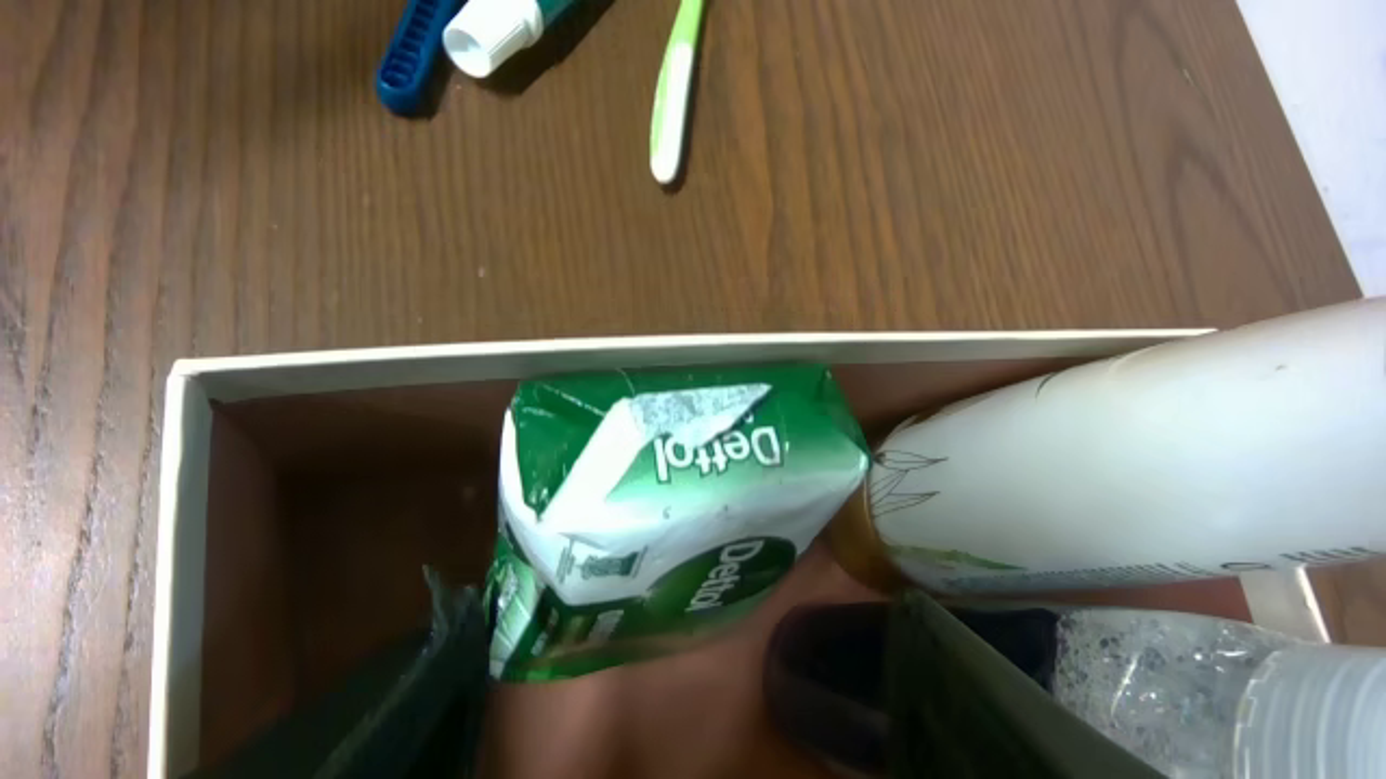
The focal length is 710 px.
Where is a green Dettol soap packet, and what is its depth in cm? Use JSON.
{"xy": [681, 472], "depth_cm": 10.0}
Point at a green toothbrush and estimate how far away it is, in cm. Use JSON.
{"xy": [681, 55], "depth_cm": 22.4}
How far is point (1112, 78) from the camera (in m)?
0.324
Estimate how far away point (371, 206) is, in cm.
18.4
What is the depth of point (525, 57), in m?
0.213
